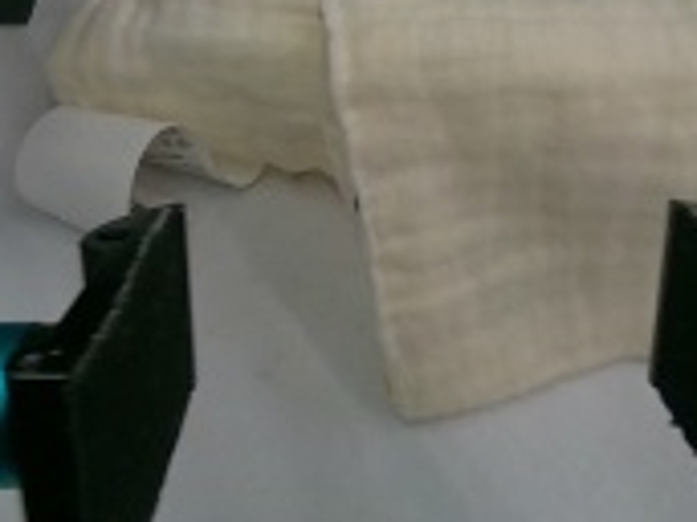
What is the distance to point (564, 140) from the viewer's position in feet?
0.478

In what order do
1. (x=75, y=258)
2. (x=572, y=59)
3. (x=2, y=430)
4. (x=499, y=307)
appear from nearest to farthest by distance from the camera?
(x=2, y=430)
(x=572, y=59)
(x=499, y=307)
(x=75, y=258)

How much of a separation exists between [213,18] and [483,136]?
0.216 ft

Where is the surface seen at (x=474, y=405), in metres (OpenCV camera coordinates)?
(0.023, 0.027, 0.165)

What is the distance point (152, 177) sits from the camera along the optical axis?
0.665 ft

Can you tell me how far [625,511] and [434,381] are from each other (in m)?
0.039

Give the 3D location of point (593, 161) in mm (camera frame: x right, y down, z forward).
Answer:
(40, -17, 147)

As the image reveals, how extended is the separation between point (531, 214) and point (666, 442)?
0.049m

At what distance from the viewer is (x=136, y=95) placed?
0.193 metres

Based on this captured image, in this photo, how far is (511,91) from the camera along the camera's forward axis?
5.62 inches

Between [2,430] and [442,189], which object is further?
[442,189]

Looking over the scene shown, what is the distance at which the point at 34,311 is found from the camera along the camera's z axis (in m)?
0.180

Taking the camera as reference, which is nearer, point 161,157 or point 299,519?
point 299,519

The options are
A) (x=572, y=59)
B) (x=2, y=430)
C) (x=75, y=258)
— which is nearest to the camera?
(x=2, y=430)

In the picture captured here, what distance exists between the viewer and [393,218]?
5.91 inches

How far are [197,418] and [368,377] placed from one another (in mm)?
33

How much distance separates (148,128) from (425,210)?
0.071 m

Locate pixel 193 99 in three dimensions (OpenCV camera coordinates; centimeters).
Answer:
(-3.3, -3.5, 18.9)

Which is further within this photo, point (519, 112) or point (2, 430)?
point (519, 112)

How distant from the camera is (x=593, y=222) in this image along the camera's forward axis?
0.506ft

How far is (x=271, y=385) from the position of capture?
0.169 metres

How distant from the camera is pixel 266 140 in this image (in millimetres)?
193

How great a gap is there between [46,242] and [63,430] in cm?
13.1
